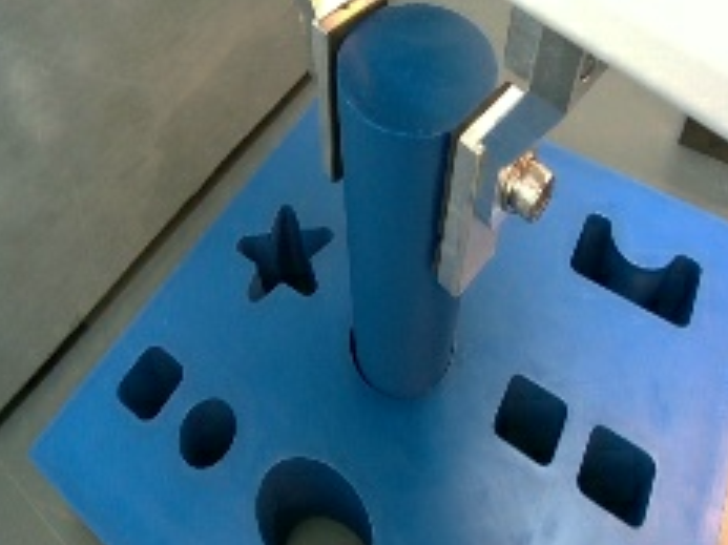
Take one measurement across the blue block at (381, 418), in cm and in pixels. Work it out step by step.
Actual span ≈ 24.8 cm
Endpoints: (91, 374), (727, 472)
Apparent span = √((727 − 91)² + (472 − 374)²) = 644 px
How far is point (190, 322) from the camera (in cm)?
21.7
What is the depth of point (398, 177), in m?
0.122
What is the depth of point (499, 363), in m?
0.199
